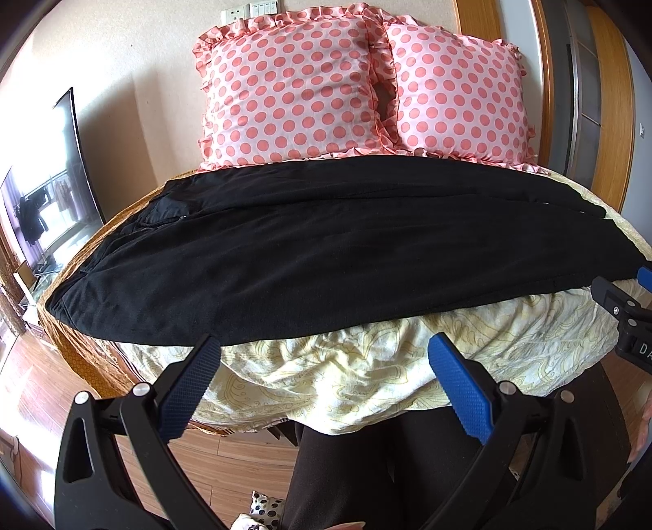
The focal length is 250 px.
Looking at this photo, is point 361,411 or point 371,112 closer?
point 361,411

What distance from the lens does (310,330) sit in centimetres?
15.2

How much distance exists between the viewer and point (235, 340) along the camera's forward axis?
6.07 inches

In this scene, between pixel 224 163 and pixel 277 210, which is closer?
pixel 277 210

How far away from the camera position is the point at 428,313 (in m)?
0.152

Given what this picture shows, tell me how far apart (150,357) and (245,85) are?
592 millimetres

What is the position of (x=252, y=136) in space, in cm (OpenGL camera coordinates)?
(-17.1, 30.3, -51.0)

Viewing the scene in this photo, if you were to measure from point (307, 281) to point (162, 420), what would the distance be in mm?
141

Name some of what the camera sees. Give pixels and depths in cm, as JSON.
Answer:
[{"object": "bed", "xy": [346, 383], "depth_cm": 16.9}, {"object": "black pants", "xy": [326, 253], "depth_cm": 21.1}]

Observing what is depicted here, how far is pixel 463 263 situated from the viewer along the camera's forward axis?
184mm

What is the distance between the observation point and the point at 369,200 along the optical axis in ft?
0.978

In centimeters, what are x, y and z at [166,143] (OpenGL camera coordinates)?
(-52.5, 40.3, -62.7)

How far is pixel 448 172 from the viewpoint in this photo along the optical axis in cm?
35.5

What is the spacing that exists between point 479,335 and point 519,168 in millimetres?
582

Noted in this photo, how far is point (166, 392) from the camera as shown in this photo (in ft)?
0.203

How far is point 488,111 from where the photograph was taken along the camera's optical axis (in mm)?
410

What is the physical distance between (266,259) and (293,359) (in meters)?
0.092
